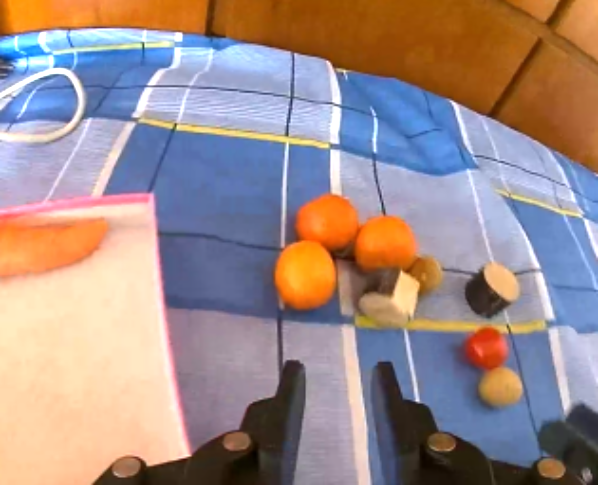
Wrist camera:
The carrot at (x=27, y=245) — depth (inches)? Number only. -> 6.6
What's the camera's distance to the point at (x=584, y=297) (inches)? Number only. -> 11.1
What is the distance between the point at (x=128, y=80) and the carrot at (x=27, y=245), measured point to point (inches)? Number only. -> 8.2
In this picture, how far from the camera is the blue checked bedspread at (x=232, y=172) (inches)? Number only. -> 10.5
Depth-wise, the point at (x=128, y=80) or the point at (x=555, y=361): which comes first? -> point at (x=555, y=361)
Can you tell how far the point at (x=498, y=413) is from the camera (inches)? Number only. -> 7.6
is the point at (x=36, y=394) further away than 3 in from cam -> Yes.
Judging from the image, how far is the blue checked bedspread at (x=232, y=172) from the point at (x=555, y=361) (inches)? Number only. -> 11.4
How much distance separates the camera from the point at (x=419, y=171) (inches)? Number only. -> 12.6
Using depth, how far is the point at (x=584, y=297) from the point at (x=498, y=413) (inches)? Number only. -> 7.6
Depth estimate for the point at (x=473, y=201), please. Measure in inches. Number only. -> 11.8
